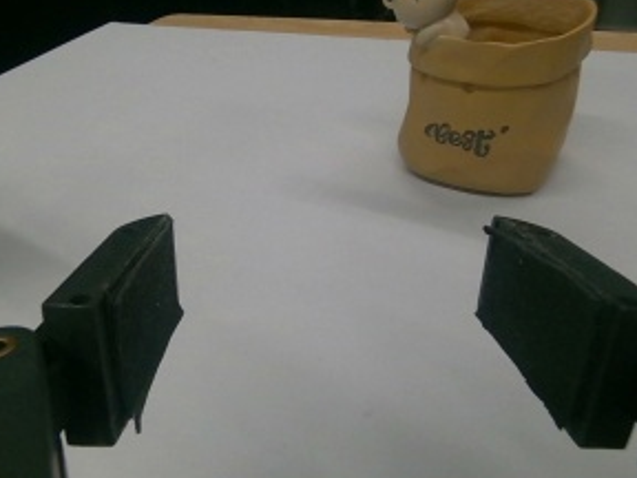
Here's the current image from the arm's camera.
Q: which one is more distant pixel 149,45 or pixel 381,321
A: pixel 149,45
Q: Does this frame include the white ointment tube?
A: No
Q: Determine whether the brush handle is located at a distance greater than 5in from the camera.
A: Not found
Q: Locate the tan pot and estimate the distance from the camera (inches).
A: 494,102, 8in
